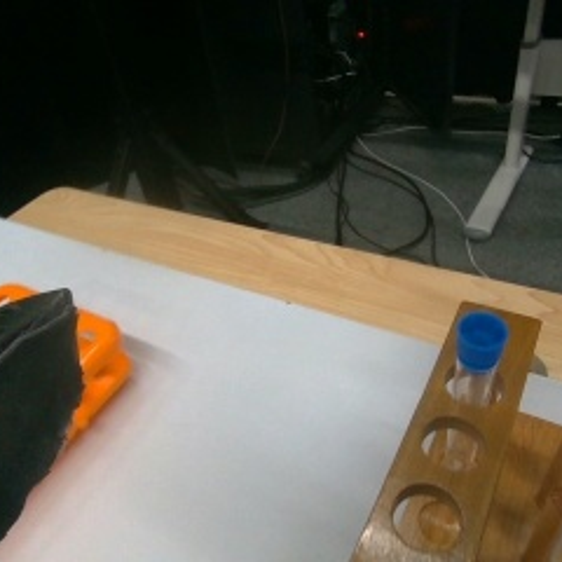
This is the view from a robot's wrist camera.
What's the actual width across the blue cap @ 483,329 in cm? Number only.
1.7
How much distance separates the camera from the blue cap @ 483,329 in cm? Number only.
17.7
